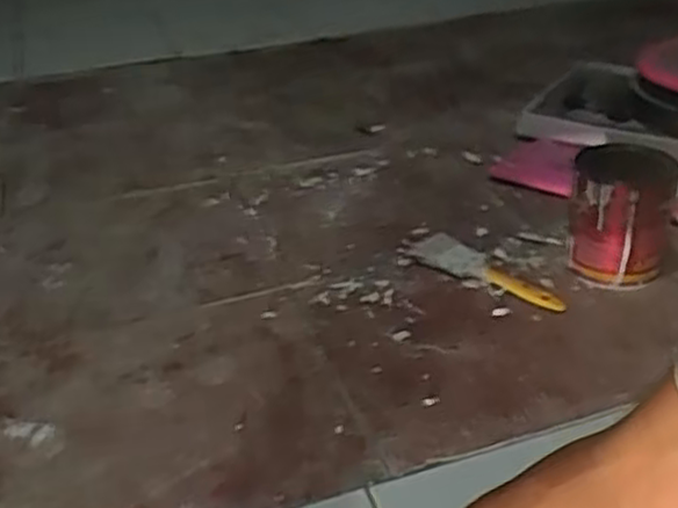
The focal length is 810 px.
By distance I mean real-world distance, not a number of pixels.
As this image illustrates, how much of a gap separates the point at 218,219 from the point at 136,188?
0.156 metres

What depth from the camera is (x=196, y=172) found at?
1164 mm

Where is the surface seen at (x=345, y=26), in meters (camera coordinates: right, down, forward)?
(0.020, -0.714, 2.551)

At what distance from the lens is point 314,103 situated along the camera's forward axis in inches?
54.77

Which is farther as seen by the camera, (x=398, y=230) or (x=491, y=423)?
(x=398, y=230)

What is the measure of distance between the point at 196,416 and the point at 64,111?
81.9 centimetres

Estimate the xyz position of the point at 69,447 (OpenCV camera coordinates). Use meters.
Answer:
(-0.226, 0.162, 0.687)

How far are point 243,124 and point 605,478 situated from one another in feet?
3.283

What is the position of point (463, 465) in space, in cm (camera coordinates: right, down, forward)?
(10.1, 17.1, 65.6)

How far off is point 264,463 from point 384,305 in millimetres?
244

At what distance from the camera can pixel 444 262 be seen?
2.958 ft

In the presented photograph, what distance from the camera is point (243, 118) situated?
1296mm

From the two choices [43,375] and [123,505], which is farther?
[43,375]

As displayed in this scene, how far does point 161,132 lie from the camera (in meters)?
1.262

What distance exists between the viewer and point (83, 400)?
73.9cm

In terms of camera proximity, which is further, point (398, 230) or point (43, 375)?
point (398, 230)

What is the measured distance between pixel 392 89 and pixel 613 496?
1.124m

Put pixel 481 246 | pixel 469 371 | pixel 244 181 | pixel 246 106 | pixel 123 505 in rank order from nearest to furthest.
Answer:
pixel 123 505, pixel 469 371, pixel 481 246, pixel 244 181, pixel 246 106

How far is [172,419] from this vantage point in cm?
71.9

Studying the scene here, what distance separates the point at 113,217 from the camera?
105.5cm

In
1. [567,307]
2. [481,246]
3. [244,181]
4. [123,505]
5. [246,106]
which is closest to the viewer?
[123,505]

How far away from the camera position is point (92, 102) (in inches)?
54.49

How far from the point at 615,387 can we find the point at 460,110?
2.314 feet
